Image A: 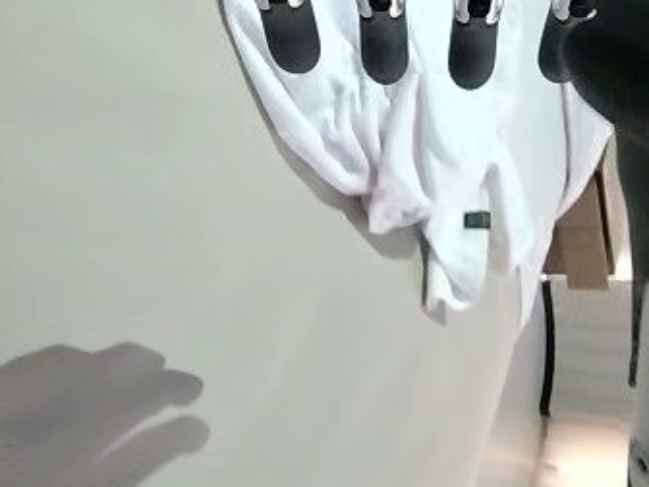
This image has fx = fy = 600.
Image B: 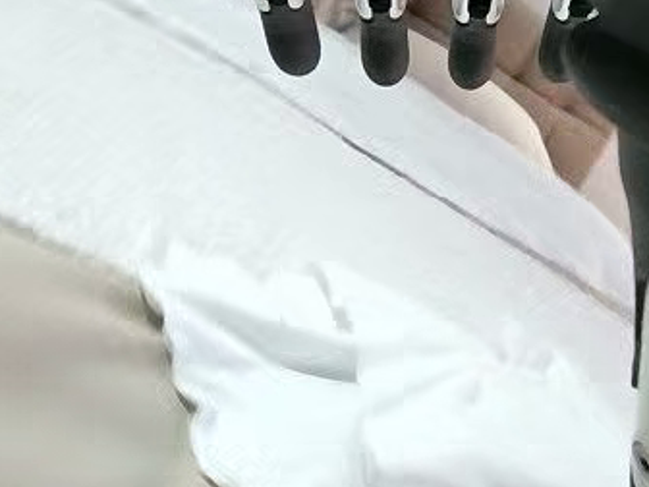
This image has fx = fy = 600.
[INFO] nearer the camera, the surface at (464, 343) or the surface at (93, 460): The surface at (93, 460).
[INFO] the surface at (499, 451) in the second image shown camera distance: 20.0 cm.
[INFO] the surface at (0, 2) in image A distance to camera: 20.2 cm.
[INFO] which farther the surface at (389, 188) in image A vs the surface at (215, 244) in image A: The surface at (389, 188) in image A.
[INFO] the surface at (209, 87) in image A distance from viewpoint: 26.4 cm.
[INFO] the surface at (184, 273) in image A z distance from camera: 26.4 cm.
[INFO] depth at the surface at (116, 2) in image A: 22.8 cm.
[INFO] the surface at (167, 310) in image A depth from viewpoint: 26.0 cm.
